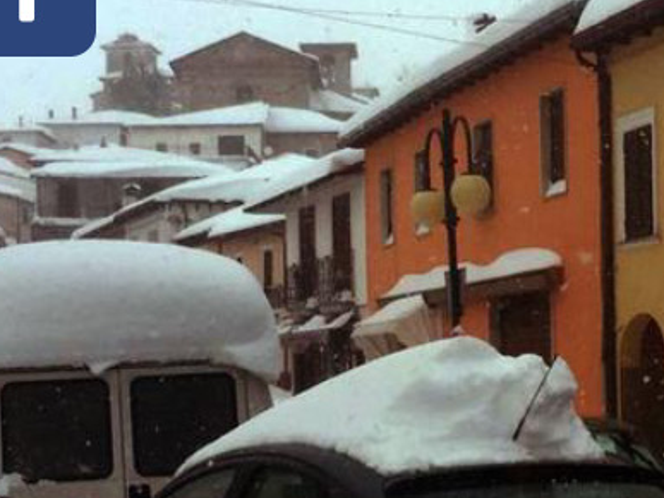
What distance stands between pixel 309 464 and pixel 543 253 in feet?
62.9

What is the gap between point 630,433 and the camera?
10742mm

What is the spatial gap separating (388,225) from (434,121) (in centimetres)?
435

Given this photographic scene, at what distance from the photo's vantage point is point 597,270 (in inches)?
884

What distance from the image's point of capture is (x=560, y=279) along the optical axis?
78.0ft

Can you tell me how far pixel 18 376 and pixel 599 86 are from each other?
1332 centimetres

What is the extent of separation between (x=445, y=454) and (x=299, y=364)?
3883cm

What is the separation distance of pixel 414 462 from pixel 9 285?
612 cm

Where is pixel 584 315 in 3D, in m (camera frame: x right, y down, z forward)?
(3.58, 0.93, 23.08)

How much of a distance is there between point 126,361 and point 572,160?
44.8ft

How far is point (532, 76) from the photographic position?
24.7m

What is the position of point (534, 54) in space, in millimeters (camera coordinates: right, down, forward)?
(3036, -2905, 24631)

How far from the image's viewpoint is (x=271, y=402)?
11297mm

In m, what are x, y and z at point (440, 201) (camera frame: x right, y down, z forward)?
(1.60, -0.69, 24.24)

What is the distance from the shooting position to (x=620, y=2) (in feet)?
68.7

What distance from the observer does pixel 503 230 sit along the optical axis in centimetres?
2618

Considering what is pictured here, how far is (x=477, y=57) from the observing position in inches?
1009

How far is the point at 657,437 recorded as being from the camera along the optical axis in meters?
21.1
